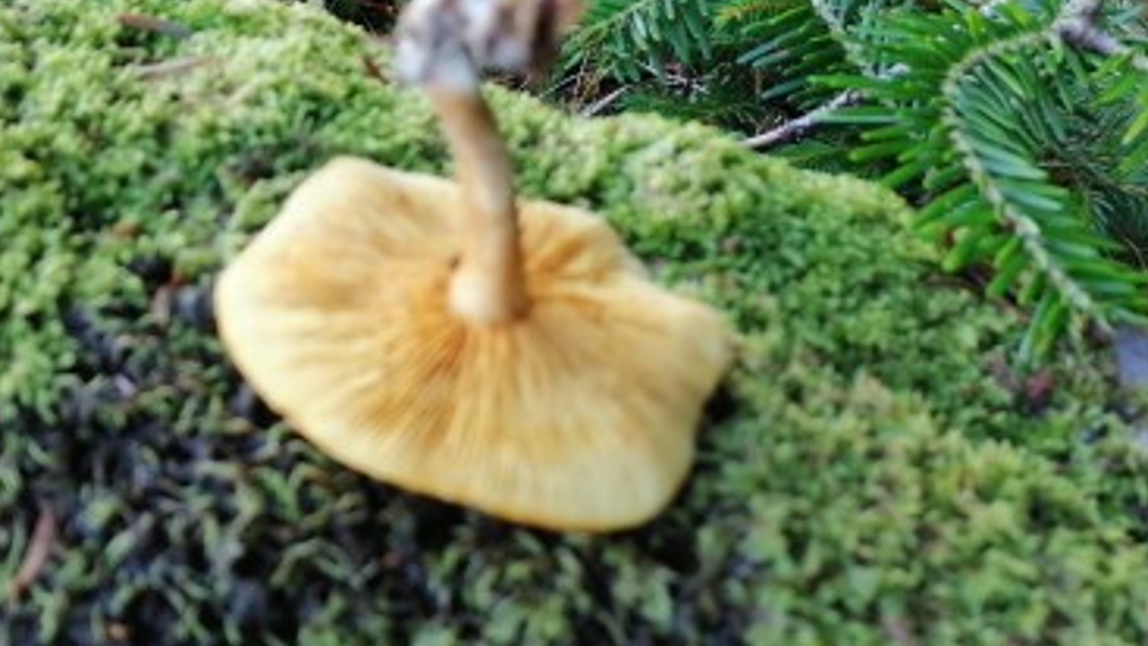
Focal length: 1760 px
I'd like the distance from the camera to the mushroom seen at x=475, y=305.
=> approximately 0.19m
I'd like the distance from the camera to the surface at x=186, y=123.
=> approximately 0.23m
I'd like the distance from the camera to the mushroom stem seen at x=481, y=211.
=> approximately 0.18m
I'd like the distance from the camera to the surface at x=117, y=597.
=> approximately 0.19m
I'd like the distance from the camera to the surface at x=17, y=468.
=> approximately 0.19m
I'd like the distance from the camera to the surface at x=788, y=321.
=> approximately 0.22m
